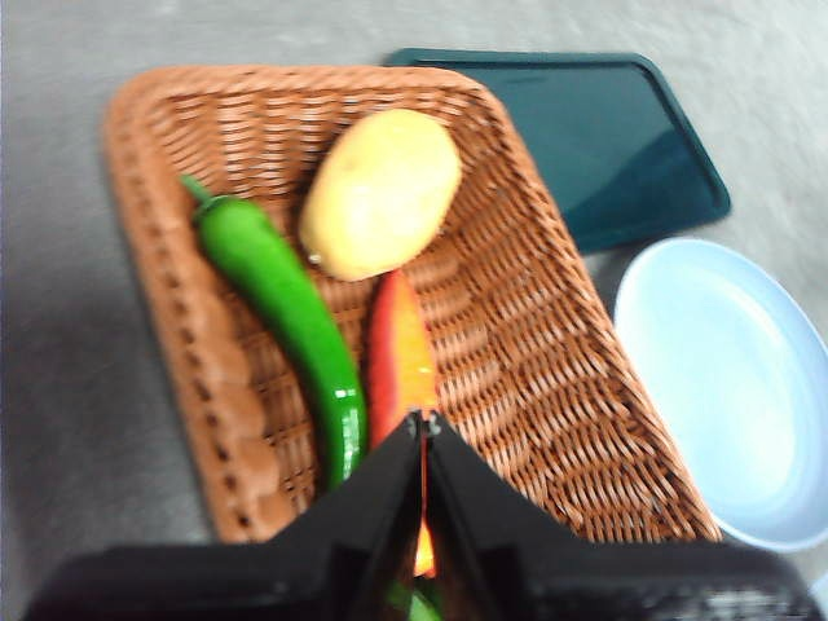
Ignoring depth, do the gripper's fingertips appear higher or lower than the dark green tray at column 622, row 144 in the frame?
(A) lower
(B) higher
(A)
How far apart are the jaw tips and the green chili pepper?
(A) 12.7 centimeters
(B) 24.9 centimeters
(A)
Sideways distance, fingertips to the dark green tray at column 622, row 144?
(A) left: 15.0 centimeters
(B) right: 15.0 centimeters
(B)
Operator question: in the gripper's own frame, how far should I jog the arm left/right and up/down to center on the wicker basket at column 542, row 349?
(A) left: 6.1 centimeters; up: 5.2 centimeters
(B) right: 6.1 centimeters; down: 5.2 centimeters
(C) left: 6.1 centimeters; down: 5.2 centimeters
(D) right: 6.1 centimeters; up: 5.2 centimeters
(B)
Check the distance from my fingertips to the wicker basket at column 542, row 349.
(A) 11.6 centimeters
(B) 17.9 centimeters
(B)
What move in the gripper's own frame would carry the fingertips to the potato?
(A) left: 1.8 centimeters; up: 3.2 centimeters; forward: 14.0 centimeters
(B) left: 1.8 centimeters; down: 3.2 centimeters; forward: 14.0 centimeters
(A)
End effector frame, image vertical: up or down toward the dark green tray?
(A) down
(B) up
(B)
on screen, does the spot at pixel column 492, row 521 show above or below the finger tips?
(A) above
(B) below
(B)
